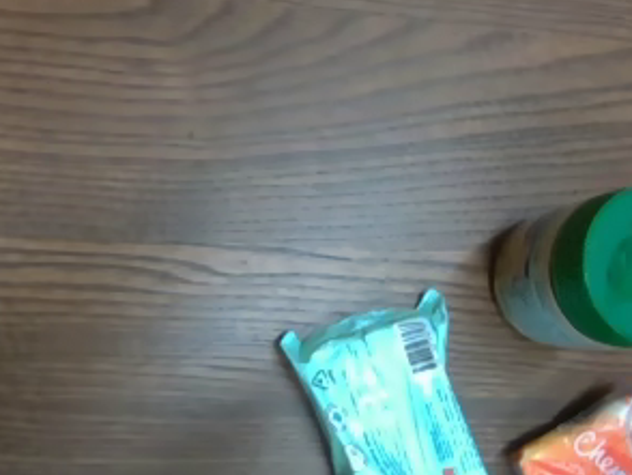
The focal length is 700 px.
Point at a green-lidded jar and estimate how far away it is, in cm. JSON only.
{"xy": [609, 269], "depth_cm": 27.5}
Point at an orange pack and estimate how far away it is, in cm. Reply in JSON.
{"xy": [613, 463], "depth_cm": 32.2}
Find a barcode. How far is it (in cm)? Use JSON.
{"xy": [418, 347], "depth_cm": 32.0}
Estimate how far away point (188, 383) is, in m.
0.322
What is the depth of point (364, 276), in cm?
34.2
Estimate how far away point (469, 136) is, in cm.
35.9
